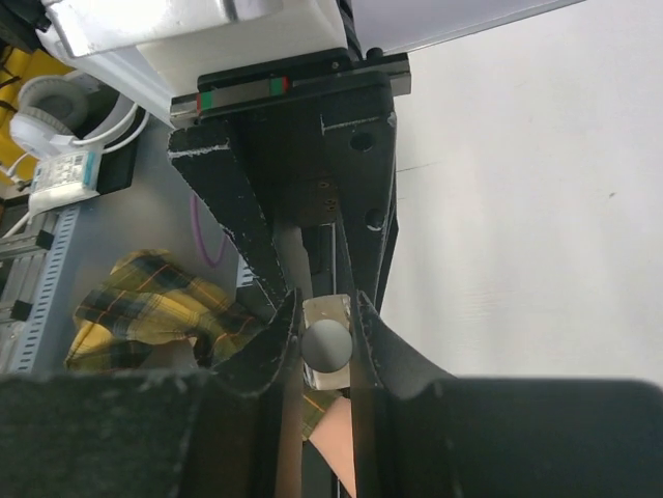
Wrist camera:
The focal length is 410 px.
Which would the camera see as farther away: the surface at (484, 266) or the surface at (25, 445)?
Answer:
the surface at (484, 266)
Compute the depth of the surface at (212, 366) in camera coordinates. Give it in cm.
Answer:
40 centimeters
Estimate the camera's range to the surface at (171, 304). Give it in cm.
Answer:
44 centimeters
Along the viewing direction, how far away is the surface at (508, 282) (cm)?
Answer:
42 centimeters
I'd like the distance from the camera to the surface at (429, 275). Give it in cm.
Answer:
45 centimeters
